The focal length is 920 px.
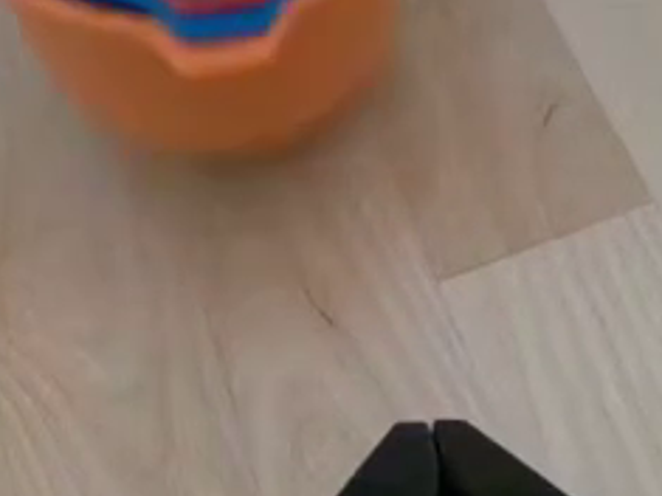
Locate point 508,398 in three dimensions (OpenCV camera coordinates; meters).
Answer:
(0.033, 0.028, 0.170)

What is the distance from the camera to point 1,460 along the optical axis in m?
0.18

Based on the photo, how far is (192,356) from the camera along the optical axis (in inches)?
7.15

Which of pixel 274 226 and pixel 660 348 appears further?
pixel 274 226

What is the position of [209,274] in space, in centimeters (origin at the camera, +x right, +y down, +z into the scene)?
(-2.5, 0.6, 18.9)

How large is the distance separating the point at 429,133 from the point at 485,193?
0.02 meters

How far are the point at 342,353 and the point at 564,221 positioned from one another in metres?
0.05

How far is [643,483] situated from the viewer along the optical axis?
0.16 meters

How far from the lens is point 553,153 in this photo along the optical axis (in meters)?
0.19

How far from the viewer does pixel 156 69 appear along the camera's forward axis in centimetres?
16.2

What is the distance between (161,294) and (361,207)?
0.149 ft

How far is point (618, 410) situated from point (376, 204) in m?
0.06

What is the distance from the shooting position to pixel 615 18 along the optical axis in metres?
0.20

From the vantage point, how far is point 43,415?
0.18 meters

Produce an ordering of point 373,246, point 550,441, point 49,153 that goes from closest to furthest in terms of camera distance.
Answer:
point 550,441 < point 373,246 < point 49,153

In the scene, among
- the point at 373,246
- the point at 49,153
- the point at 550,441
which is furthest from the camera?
the point at 49,153

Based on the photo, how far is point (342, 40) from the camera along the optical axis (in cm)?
17.3

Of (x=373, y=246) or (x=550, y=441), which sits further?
(x=373, y=246)

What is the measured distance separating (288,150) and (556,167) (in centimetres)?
5.7

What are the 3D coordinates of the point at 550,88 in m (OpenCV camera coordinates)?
(0.048, -0.034, 0.199)

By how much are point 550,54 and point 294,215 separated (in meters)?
0.07

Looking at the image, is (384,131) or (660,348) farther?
(384,131)

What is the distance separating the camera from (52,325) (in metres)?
0.19
